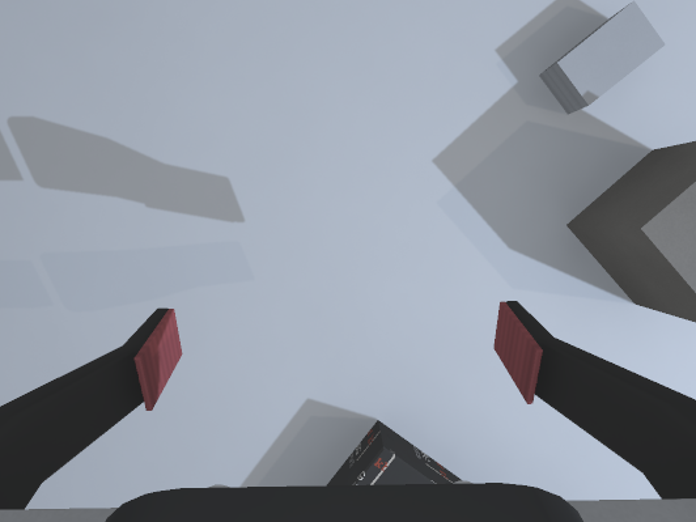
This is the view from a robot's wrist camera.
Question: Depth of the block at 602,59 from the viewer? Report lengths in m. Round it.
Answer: 0.18 meters

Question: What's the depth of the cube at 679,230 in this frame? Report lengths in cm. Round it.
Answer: 16 centimeters

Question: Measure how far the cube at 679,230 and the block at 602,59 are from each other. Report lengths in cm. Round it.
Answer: 8 centimeters

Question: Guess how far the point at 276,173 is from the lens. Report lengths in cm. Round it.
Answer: 20 centimeters

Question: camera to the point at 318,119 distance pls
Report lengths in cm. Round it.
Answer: 20 centimeters

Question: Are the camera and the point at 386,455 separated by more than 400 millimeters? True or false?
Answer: false

